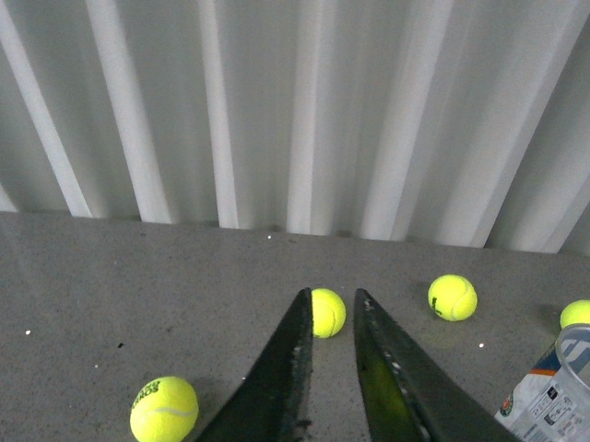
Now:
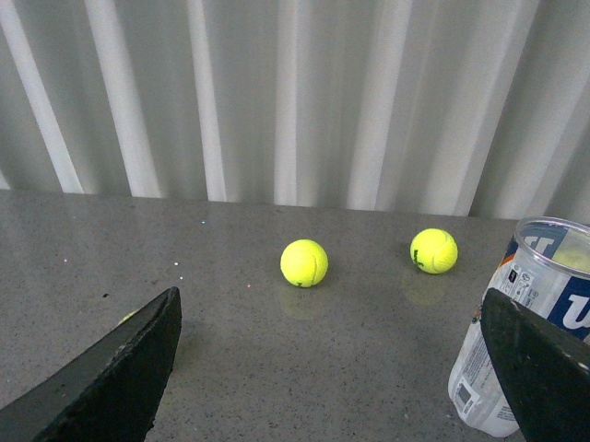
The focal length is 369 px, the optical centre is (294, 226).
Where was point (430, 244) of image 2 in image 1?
[449, 294]
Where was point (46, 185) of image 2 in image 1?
[54, 206]
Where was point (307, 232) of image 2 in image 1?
[321, 267]
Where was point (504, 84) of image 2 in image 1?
[533, 122]
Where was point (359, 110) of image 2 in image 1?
[379, 142]
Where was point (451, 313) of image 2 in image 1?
[469, 368]
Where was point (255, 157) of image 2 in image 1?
[269, 185]
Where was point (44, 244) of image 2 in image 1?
[55, 281]
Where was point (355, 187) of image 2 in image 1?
[370, 217]
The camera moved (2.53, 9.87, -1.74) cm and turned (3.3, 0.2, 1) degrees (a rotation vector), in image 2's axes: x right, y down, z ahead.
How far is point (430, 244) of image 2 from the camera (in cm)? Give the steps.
In image 1: (449, 294)
Lens distortion: small
Without the rotation = (449, 294) rotated by (-3.3, -0.2, -1) degrees = (451, 313)
Parallax in y = 313 − 244 = 69 px
Pixels from centre = 313 − 226 = 87 px
Depth = (focal length × move down − pixels from centre × move ahead) ÷ parallax = (369 × 9.87 − 87 × (-1.74)) ÷ 69 = (3642.03 − (-151.38)) ÷ 69 = 3793.41 ÷ 69 = 55.0 cm
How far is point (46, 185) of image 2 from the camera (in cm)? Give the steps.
In image 1: (54, 206)
Lens distortion: small
Without the rotation = (54, 206) rotated by (-3.3, -0.2, -1) degrees = (52, 231)
Parallax in y = 231 − 185 = 46 px
Pixels from centre = 231 − 226 = 5 px
Depth = (focal length × move down − pixels from centre × move ahead) ÷ parallax = (369 × 9.87 − 5 × (-1.74)) ÷ 46 = (3642.03 − (-8.7)) ÷ 46 = 3650.73 ÷ 46 = 79.4 cm
